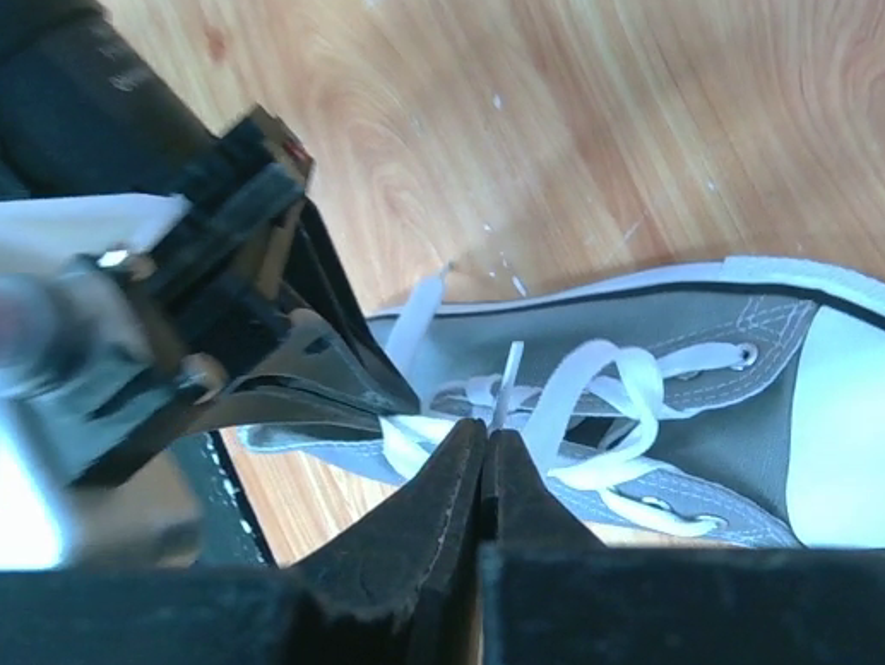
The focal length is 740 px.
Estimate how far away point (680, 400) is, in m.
0.217
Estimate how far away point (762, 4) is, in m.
0.228
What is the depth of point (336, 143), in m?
0.325
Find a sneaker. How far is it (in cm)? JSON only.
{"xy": [748, 401], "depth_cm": 20.7}
